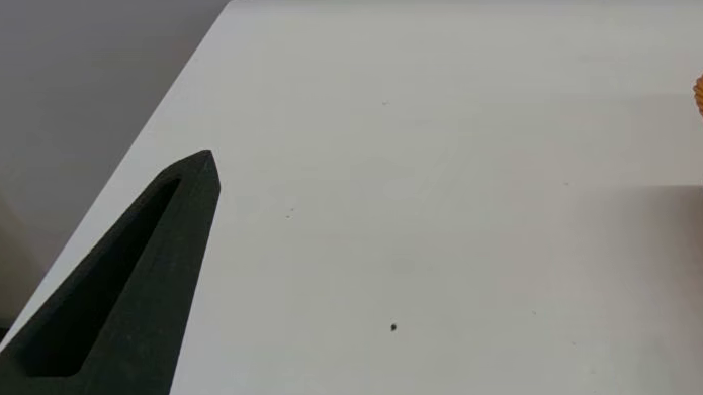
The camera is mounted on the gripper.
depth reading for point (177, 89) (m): 0.596
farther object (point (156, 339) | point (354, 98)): point (354, 98)
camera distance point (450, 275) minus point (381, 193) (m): -0.067
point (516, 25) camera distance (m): 0.652
